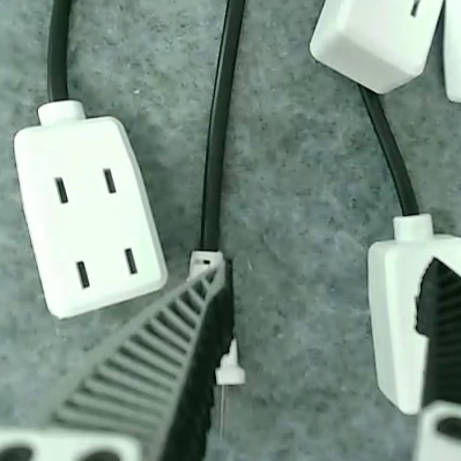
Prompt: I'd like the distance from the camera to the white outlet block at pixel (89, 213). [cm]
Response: approx. 13.4 centimetres

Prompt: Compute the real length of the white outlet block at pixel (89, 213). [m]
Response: approx. 0.050 metres

